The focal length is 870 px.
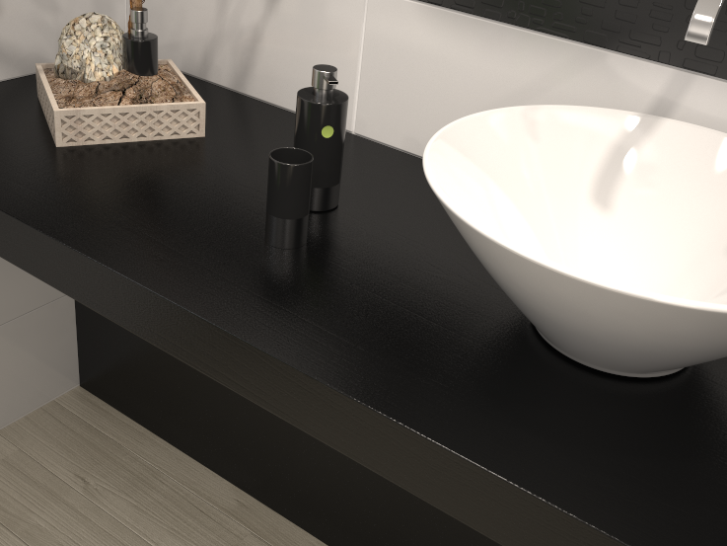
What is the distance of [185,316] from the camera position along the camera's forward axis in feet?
3.66

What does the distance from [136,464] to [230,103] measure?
0.88m

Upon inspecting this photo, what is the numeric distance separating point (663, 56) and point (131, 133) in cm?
90

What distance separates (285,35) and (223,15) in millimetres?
166

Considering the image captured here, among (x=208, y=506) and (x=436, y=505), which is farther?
(x=208, y=506)

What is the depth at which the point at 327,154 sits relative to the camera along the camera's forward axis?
1332mm

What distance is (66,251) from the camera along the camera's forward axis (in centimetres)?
122

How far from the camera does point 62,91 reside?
156 centimetres

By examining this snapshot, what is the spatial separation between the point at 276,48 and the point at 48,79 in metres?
0.44

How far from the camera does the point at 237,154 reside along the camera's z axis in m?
1.55

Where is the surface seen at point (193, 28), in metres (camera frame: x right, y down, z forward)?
(-0.36, -0.52, 1.84)

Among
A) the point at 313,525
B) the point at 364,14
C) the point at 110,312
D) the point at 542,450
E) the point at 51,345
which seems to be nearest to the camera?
the point at 542,450

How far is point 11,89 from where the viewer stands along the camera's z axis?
5.61 ft

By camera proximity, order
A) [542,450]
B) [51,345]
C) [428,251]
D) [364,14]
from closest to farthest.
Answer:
[542,450] → [428,251] → [364,14] → [51,345]

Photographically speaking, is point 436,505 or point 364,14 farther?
point 364,14

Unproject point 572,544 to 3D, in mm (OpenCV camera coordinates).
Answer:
(207, 268, 881)

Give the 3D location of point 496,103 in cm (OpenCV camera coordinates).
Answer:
(23, -29, 149)

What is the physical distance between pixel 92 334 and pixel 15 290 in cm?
24

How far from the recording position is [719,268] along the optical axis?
3.86 feet

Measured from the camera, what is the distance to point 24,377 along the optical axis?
6.91 feet

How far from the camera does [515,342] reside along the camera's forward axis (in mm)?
1120

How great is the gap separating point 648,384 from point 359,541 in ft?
3.10

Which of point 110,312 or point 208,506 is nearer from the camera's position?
point 110,312
